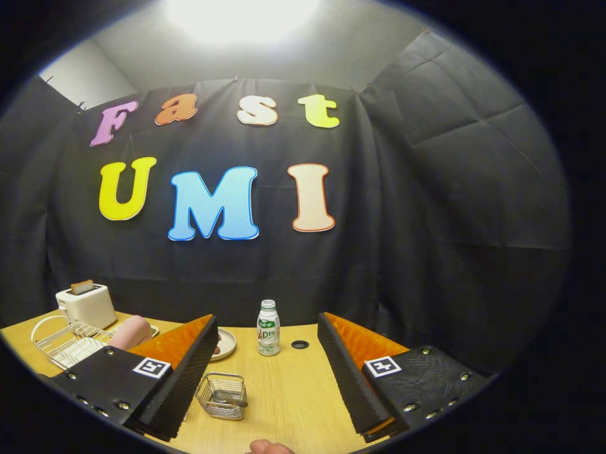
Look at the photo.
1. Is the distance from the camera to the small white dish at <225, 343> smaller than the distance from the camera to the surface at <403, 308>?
Yes
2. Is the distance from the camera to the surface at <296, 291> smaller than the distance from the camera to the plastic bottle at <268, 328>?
No
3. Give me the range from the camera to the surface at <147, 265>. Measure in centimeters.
61.0
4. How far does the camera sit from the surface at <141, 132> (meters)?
0.632
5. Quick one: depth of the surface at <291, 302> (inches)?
27.8
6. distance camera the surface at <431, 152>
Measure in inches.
22.8
